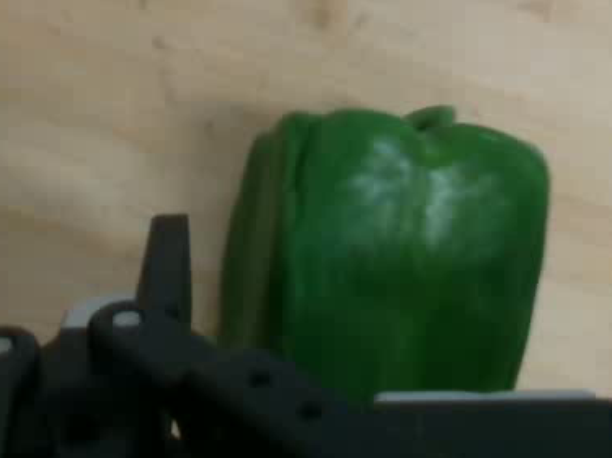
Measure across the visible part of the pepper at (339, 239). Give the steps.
Physical size ≈ 7.4 cm
Edges: (230, 219), (540, 278)
Size in pixels = sqrt((540 - 230)^2 + (278 - 219)^2) = 316 px
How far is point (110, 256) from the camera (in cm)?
24.5
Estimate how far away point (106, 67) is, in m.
0.256
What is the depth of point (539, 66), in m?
0.278
